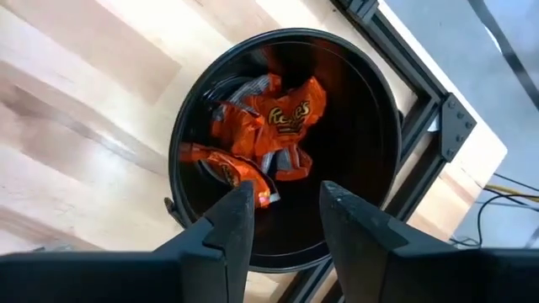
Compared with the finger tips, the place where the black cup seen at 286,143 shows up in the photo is higher.
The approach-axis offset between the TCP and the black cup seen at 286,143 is 5.0 inches.
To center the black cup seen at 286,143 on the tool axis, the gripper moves 0.2 inches right and 0.9 inches down.
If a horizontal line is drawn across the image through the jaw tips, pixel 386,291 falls below it.
